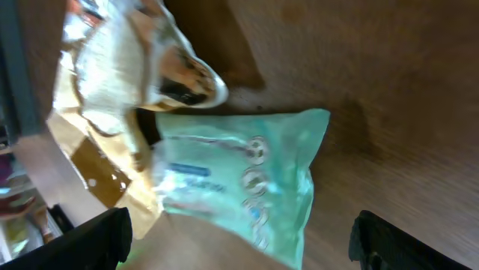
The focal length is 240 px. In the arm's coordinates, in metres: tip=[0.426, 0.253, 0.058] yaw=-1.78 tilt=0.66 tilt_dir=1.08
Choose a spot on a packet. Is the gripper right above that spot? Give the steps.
Packet: at (239, 180)
Going straight down, the gripper lands at: (272, 195)
Gap right in the image ≈ -0.017 m
Gap up in the image ≈ 0.004 m
Image right, in the arm's axes = (cos(yaw), sin(yaw)) = (cos(-1.78), sin(-1.78)) = (-0.208, -0.978)
Image up, in the arm's axes = (-sin(yaw), cos(yaw)) = (0.978, -0.208)
Move = gap right * image right + gap up * image up = -0.017 * (-0.208, -0.978) + 0.004 * (0.978, -0.208) = (0.007, 0.016) m
Target = tip + move = (0.426, 0.253) + (0.007, 0.016) = (0.433, 0.269) m
Length of the move = sqrt(0.007^2 + 0.016^2) = 0.017 m
Lined up (within 0.02 m)? 0.017 < 0.02, so yes
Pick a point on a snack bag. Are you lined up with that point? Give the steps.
Snack bag: at (120, 83)
Going straight down, the gripper lands at: (272, 195)
Gap right in the image ≈ -0.111 m
Gap up in the image ≈ 0.049 m
Image right, in the arm's axes = (cos(yaw), sin(yaw)) = (cos(-1.78), sin(-1.78)) = (-0.208, -0.978)
Image up, in the arm's axes = (-sin(yaw), cos(yaw)) = (0.978, -0.208)
Move = gap right * image right + gap up * image up = -0.111 * (-0.208, -0.978) + 0.049 * (0.978, -0.208) = (0.071, 0.098) m
Target = tip + move = (0.426, 0.253) + (0.071, 0.098) = (0.497, 0.351) m
Length of the move = sqrt(0.071^2 + 0.098^2) = 0.121 m
Lined up (within 0.02 m)? 0.121 >= 0.02, so no
